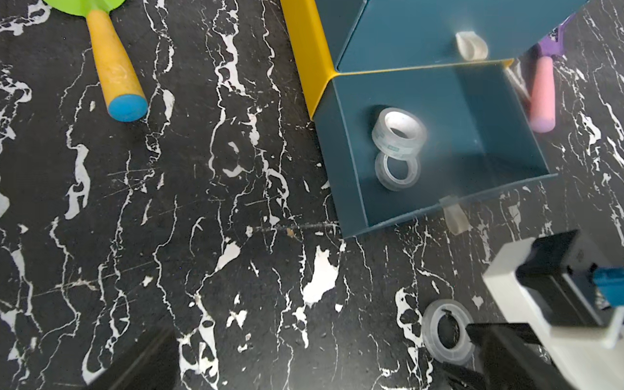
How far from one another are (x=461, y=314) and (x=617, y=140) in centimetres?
33.3

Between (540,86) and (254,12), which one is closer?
(254,12)

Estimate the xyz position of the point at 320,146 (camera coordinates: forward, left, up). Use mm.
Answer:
(296, -8, 43)

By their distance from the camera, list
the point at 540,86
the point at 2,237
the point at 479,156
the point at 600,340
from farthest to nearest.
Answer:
the point at 540,86, the point at 479,156, the point at 2,237, the point at 600,340

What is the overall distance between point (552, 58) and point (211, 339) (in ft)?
1.660

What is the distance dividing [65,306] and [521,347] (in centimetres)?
25.6

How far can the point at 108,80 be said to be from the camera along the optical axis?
0.762 ft

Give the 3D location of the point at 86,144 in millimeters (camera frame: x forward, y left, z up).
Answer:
(253, 167, 37)

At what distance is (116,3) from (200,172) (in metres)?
0.162

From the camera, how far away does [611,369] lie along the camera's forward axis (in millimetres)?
166

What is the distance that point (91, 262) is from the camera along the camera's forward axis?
0.236 meters

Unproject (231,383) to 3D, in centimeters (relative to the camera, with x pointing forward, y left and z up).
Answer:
(23.7, 5.3, -11.8)

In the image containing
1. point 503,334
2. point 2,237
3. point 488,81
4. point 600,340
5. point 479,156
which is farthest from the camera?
point 479,156

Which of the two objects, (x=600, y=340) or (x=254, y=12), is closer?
(x=600, y=340)

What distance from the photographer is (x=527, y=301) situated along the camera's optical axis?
0.171 metres

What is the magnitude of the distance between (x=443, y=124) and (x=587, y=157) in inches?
8.03

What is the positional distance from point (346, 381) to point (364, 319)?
0.137 ft

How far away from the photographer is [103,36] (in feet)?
0.828

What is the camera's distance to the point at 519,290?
17.1 centimetres

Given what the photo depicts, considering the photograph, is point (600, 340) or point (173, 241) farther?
point (173, 241)

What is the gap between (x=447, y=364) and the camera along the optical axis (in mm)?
271

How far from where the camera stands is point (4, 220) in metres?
0.231

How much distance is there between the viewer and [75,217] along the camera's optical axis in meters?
0.240
